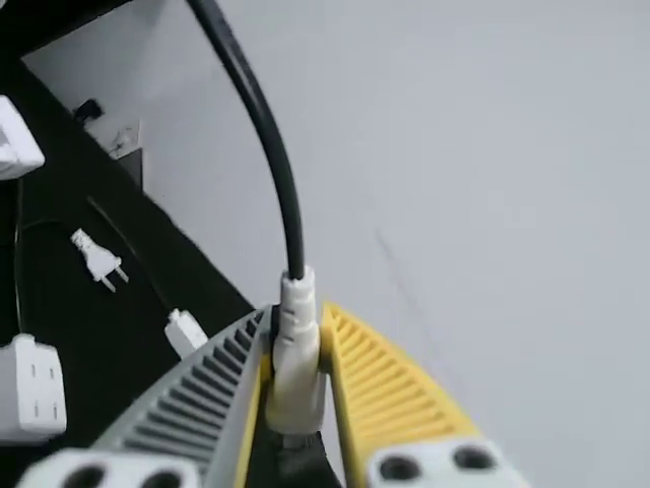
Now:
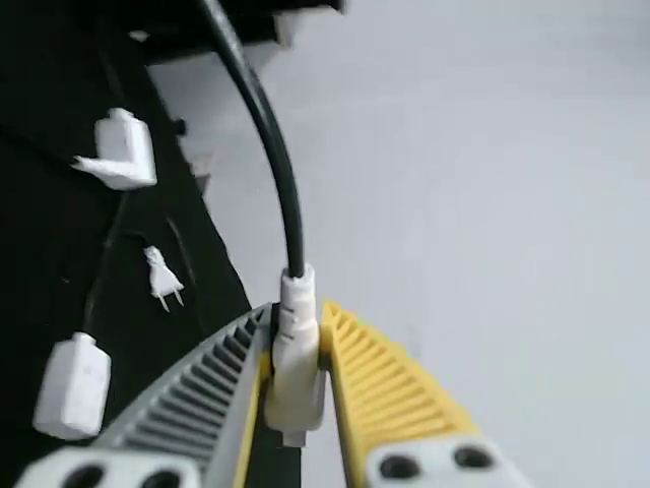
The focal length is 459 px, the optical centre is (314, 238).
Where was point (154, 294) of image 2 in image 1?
[96, 278]
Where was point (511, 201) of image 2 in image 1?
[444, 93]
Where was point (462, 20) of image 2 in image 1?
out of view
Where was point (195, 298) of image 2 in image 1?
[144, 271]
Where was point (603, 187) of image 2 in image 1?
[528, 55]
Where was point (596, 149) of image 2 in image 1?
[514, 18]
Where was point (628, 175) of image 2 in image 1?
[549, 36]
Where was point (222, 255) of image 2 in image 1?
[164, 222]
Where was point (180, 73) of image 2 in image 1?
[75, 49]
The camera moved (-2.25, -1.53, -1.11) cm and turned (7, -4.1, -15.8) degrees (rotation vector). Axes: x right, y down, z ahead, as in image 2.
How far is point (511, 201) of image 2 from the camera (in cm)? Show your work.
Match in image 1: (444, 93)
Lens distortion: small
Without the rotation = (444, 93) rotated by (-7, 4.1, 15.8) degrees = (503, 194)
Shift in x = 503 − 511 = -8 px, too small to triangulate
Estimated depth ≈ 109.5 cm
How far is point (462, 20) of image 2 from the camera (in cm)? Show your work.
Match in image 1: out of view, so can't triangulate
Estimated depth ≈ 149.7 cm
